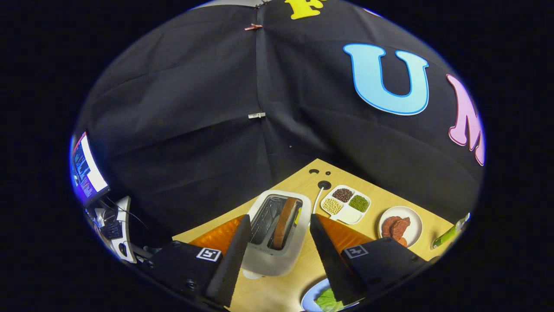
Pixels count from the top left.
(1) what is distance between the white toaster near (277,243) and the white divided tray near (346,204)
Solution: A string stretched from the white toaster near (277,243) to the white divided tray near (346,204) would measure 325mm.
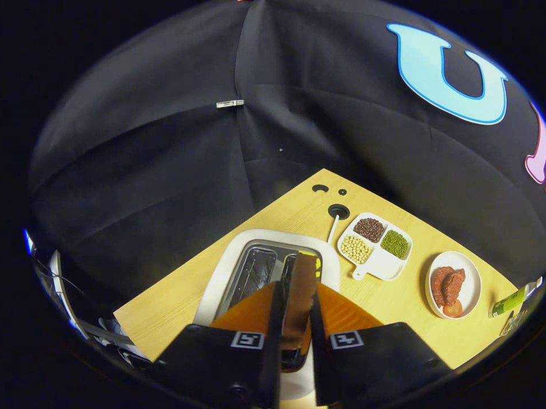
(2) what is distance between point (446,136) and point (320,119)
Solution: A string stretched from point (446,136) to point (320,119) would measure 394mm.
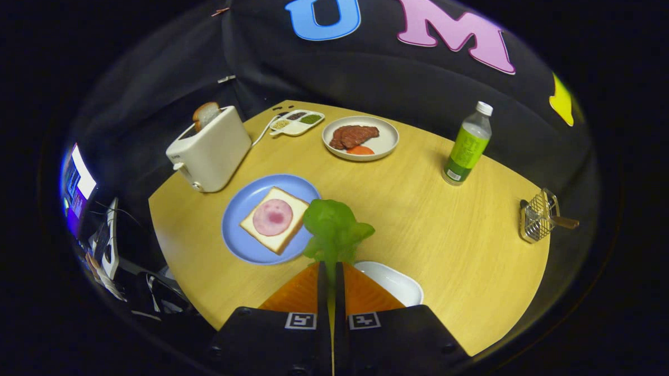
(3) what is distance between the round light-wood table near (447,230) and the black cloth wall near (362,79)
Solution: A string stretched from the round light-wood table near (447,230) to the black cloth wall near (362,79) would measure 606mm.
